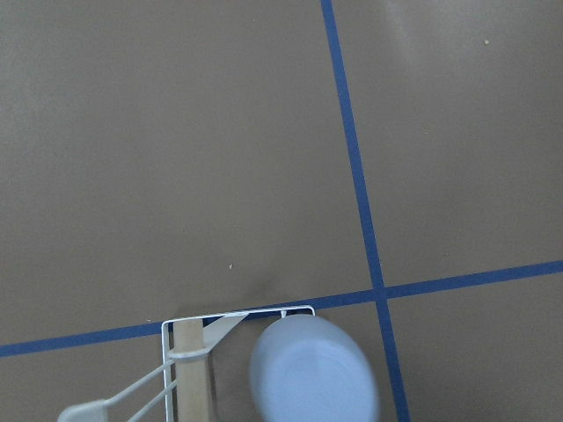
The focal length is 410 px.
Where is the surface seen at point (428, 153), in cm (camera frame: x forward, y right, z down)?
(37.2, 13.4, -5.4)

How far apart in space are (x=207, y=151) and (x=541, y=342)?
337 mm

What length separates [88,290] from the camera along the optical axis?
0.375m

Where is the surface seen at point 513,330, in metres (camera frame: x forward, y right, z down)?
(0.347, 0.197, 0.100)

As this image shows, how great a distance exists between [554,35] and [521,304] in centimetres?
25.2

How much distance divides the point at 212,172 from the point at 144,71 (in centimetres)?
12.4

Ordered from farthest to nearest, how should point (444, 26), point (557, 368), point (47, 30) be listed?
point (47, 30) > point (444, 26) > point (557, 368)

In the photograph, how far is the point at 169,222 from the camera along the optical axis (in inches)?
14.89

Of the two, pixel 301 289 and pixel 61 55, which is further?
pixel 61 55

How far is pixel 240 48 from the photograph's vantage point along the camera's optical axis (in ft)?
1.301

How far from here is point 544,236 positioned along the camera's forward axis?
0.356 m

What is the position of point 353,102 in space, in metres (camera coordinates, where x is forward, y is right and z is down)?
(0.383, 0.067, -0.104)

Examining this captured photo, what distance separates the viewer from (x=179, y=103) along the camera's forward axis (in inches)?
15.48

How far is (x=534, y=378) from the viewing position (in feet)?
1.116

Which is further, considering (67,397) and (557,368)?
(67,397)

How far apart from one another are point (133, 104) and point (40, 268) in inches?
6.99

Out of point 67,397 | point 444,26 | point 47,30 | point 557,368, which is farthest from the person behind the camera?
point 47,30

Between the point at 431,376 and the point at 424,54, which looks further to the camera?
the point at 424,54

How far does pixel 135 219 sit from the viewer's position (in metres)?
0.381

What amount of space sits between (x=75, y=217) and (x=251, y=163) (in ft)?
0.569

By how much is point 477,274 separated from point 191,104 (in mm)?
304

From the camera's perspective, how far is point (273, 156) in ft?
1.249

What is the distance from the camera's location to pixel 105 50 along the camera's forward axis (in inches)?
15.95
